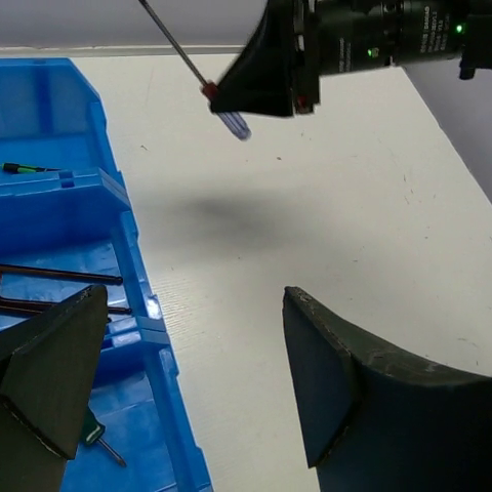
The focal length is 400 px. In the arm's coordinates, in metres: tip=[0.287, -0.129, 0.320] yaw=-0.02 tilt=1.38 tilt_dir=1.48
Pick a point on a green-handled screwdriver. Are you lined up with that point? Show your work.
Green-handled screwdriver: pixel (93, 429)
Spot straight below the gripper: (110, 399)
Offset right in the picture ≈ -0.014 m
Offset up in the picture ≈ -0.030 m
Picture right, in the arm's axes = (cos(yaw), sin(yaw)) = (cos(-0.02), sin(-0.02)) = (1.000, -0.020)
Picture up, in the arm's axes = (-sin(yaw), cos(yaw)) = (0.020, 1.000)
Move = offset right * picture right + offset up * picture up = -0.014 * (1.000, -0.020) + (-0.030) * (0.020, 1.000) = (-0.015, -0.030) m
New position = tip + move = (0.287, -0.129) + (-0.015, -0.030) = (0.272, -0.159) m
Distance to move = sqrt((-0.015)^2 + (-0.030)^2) = 0.034 m
Lined up (within 0.02 m)? 0.034 >= 0.02, so no
